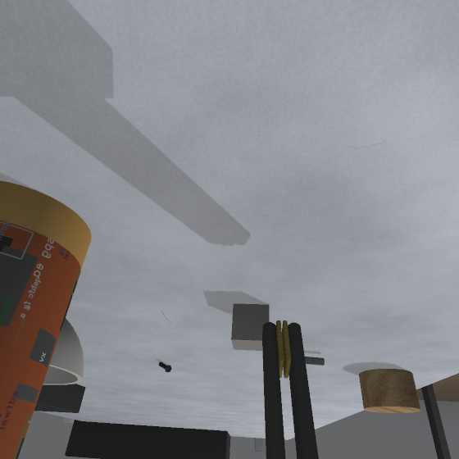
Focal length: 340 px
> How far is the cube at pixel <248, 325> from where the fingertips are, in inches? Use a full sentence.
The distance from the fingertips to the cube at pixel <248, 325> is 1.9 in.
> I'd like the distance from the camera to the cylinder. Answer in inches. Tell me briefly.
The cylinder is at a depth of 11.5 in.
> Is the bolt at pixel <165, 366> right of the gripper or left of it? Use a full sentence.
To line up with the bolt at pixel <165, 366>, the gripper must shift left.
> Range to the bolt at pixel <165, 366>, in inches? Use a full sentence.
The bolt at pixel <165, 366> lies at roughly 13.2 in from the camera.
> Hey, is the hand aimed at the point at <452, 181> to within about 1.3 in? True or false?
false
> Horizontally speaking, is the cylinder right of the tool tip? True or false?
true
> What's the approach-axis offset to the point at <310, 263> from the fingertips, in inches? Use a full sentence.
The forward offset of the point at <310, 263> from the gripper's fingertips along the gripper's pointing direction is 1.0 in.
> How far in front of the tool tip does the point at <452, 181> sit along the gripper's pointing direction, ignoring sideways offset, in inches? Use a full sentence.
In the pointing direction, the distance still to close between the jaws and the point at <452, 181> is 0.3 in.
